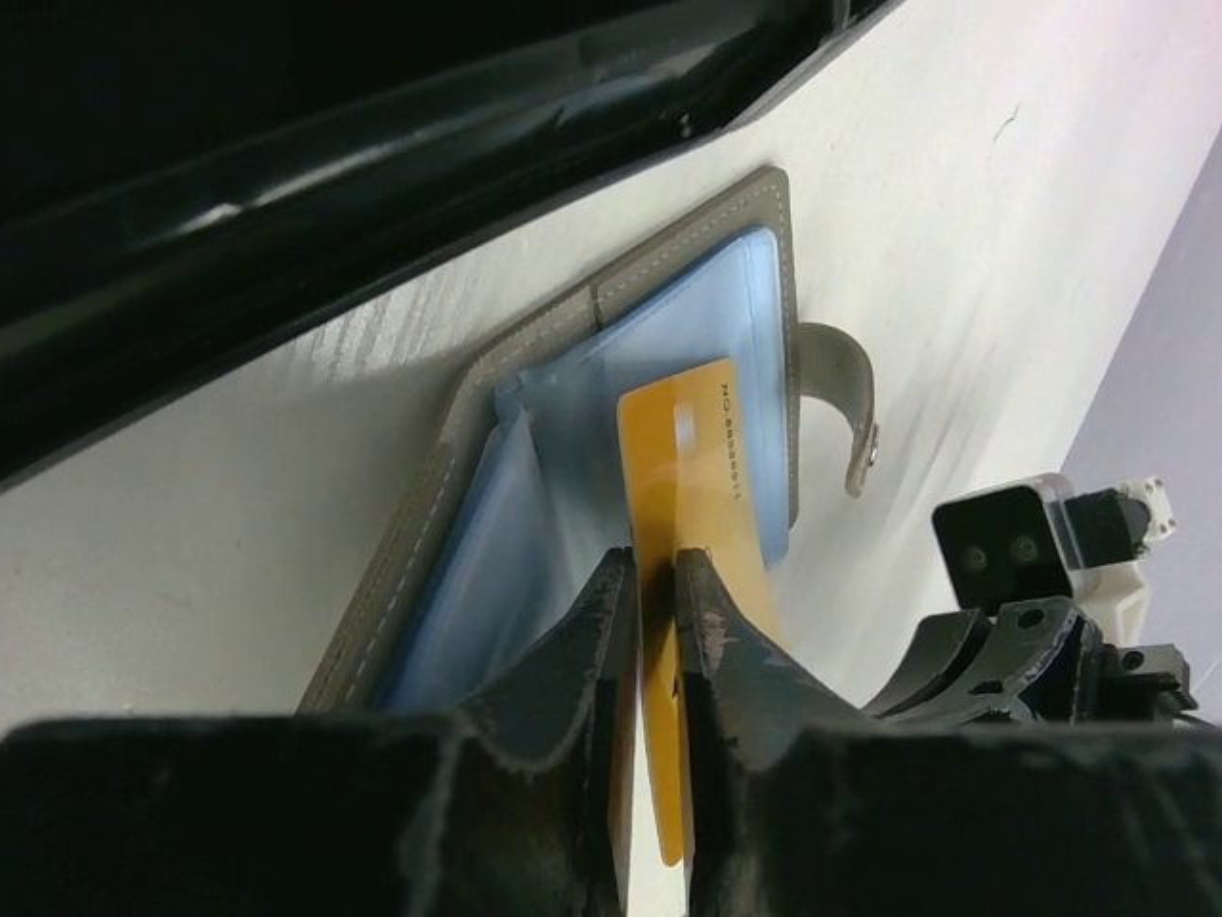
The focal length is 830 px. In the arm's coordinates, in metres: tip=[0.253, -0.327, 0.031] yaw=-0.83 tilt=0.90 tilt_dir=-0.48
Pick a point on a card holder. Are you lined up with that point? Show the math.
Card holder: pixel (566, 333)
Spot straight below the gripper: (590, 527)
Error right in the picture: about 0.004 m
Error up in the picture: about 0.037 m
Picture right, in the arm's axes = (cos(yaw), sin(yaw)) = (cos(-0.83), sin(-0.83)) = (0.675, -0.738)
Picture up, in the arm's axes = (-sin(yaw), cos(yaw)) = (0.738, 0.675)
Move = error right * picture right + error up * picture up = 0.004 * (0.675, -0.738) + 0.037 * (0.738, 0.675) = (0.030, 0.022) m
Target = tip + move = (0.253, -0.327) + (0.030, 0.022) = (0.283, -0.305) m
Distance to move = sqrt(0.030^2 + 0.022^2) = 0.037 m
Lined up (within 0.02 m)? 0.037 >= 0.02, so no
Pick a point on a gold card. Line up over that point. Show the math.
Gold card: pixel (684, 449)
Spot straight below the gripper: (590, 527)
Error right in the picture: about 0.011 m
Error up in the picture: about 0.018 m
Picture right, in the arm's axes = (cos(yaw), sin(yaw)) = (cos(-0.83), sin(-0.83)) = (0.675, -0.738)
Picture up, in the arm's axes = (-sin(yaw), cos(yaw)) = (0.738, 0.675)
Move = error right * picture right + error up * picture up = 0.011 * (0.675, -0.738) + 0.018 * (0.738, 0.675) = (0.021, 0.004) m
Target = tip + move = (0.253, -0.327) + (0.021, 0.004) = (0.274, -0.323) m
Distance to move = sqrt(0.021^2 + 0.004^2) = 0.021 m
Already lined up (within 0.02 m)? 0.021 >= 0.02, so no
